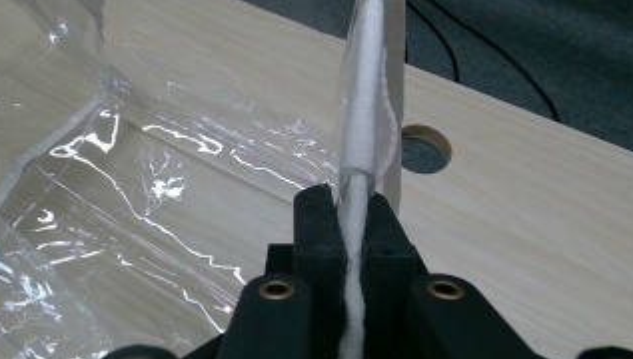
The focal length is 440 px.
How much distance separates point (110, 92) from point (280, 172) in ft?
0.573

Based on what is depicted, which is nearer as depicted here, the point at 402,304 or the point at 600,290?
the point at 402,304

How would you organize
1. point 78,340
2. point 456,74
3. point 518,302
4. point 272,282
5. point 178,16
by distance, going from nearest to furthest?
point 272,282 < point 78,340 < point 518,302 < point 178,16 < point 456,74

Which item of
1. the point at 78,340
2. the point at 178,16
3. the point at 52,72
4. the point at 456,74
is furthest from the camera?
the point at 456,74

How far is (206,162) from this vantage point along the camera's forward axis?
34.3cm

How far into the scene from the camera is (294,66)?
15.95 inches

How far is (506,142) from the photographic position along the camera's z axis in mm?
365

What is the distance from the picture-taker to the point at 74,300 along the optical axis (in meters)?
0.282

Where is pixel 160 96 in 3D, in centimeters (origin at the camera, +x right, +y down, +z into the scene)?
(-13.8, -7.3, 38.0)

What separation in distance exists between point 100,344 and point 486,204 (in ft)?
0.942

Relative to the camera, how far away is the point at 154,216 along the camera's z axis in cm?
31.7

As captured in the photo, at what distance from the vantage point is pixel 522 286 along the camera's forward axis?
0.298 m

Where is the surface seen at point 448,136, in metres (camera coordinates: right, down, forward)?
(0.109, -0.035, 0.366)

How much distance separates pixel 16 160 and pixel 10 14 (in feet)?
0.638

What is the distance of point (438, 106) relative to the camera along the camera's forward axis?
38.3 cm

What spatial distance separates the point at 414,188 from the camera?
0.338 m

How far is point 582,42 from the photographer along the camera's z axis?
136.9 cm

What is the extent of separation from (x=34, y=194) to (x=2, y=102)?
111 mm

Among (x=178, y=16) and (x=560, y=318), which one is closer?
(x=560, y=318)

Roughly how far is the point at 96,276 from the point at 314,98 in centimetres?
22.4

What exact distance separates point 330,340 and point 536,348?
25.4cm

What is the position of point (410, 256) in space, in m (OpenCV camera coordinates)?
(0.016, 0.014, 0.077)

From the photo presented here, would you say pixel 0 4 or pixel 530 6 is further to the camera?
pixel 530 6
